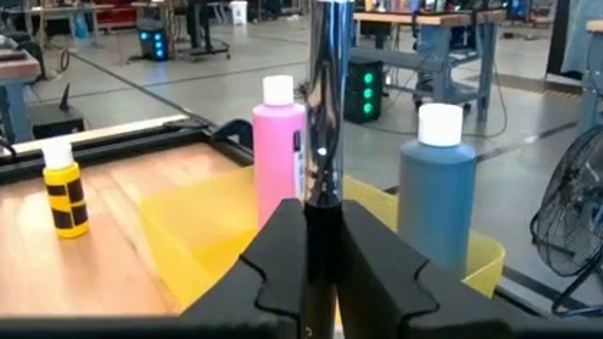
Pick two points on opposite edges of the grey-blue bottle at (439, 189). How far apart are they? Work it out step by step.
True size ≈ 4.1 cm
Edge pixels: (399, 187), (474, 192)
Apparent size = √((474 − 399)² + (192 − 187)²) = 75 px
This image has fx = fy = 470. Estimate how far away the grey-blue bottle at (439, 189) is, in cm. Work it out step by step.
Distance from the camera = focal length × true size ÷ apparent size = 470 × 4.1 ÷ 75 = 25.7 cm
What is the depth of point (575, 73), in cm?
467.6
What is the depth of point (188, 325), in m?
0.04
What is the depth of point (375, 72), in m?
3.65
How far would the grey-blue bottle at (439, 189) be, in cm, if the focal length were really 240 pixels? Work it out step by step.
Distance from the camera = focal length × true size ÷ apparent size = 240 × 4.1 ÷ 75 = 13.1 cm
